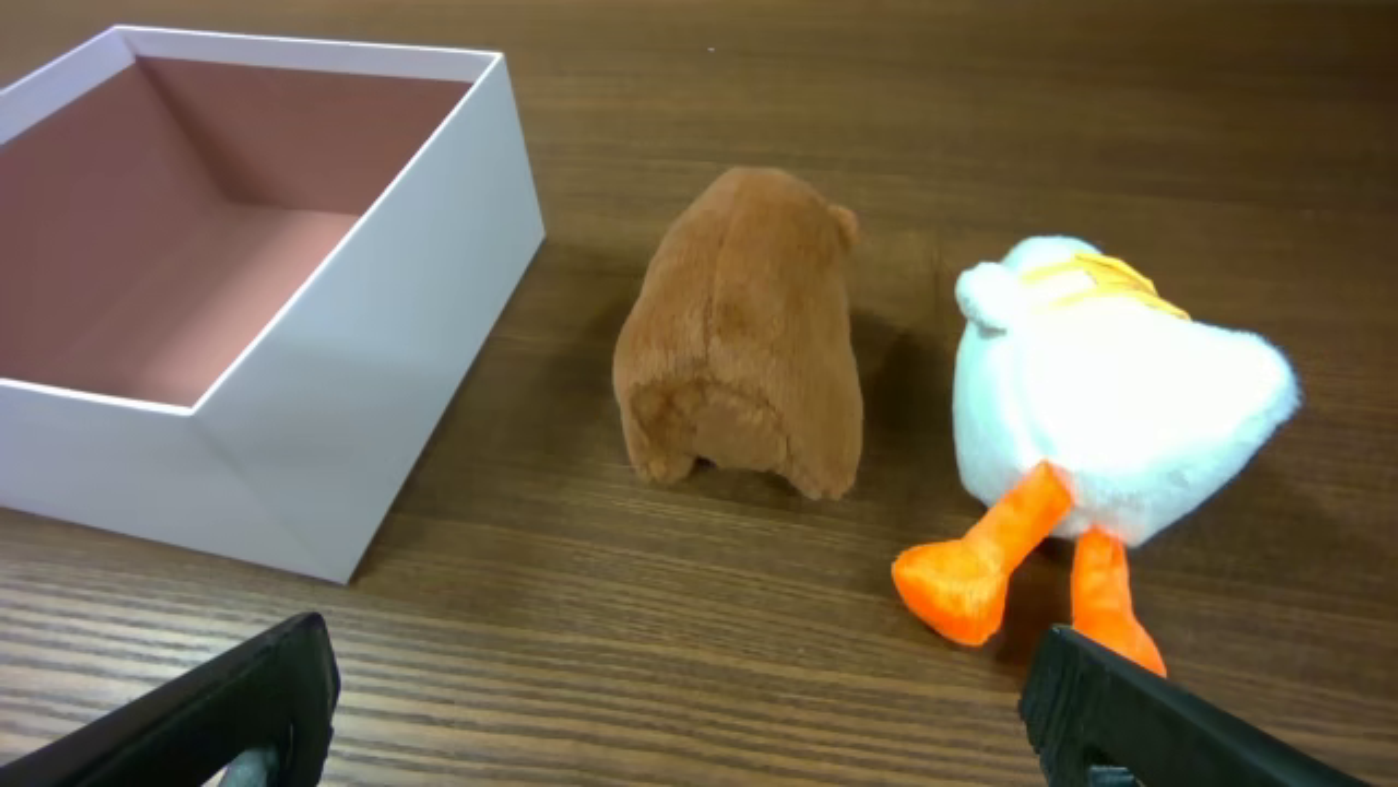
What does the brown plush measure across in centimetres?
About 7.3 cm
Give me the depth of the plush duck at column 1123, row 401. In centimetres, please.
About 19.4 cm
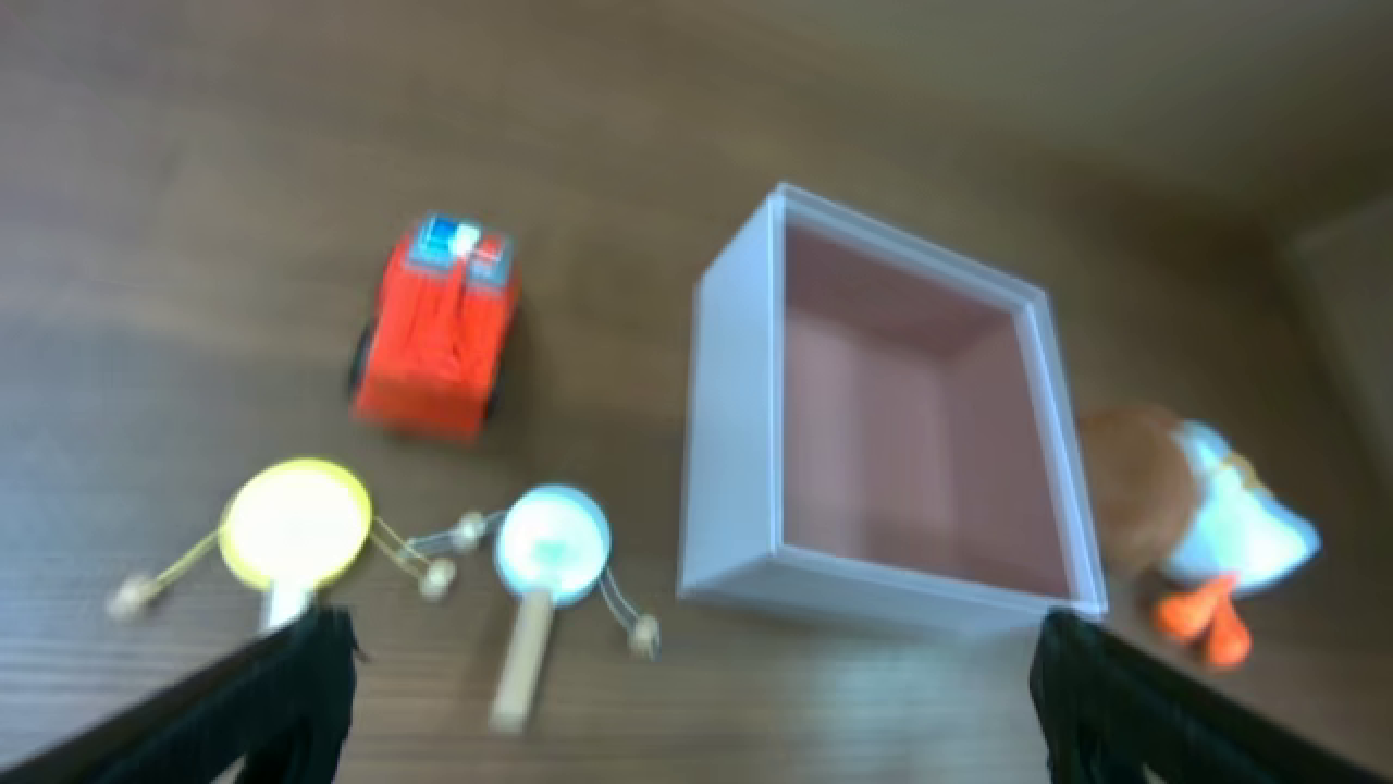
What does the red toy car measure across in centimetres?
About 4.8 cm
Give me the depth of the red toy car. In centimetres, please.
About 26.7 cm
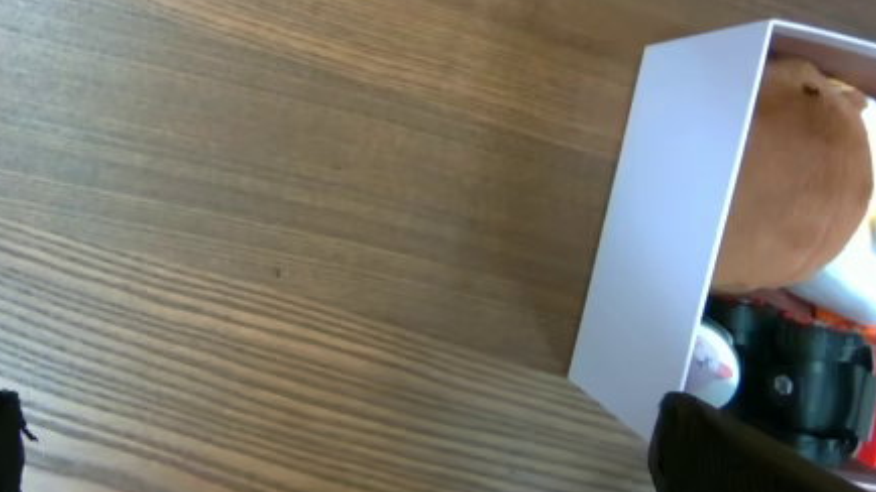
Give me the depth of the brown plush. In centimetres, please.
About 28.0 cm
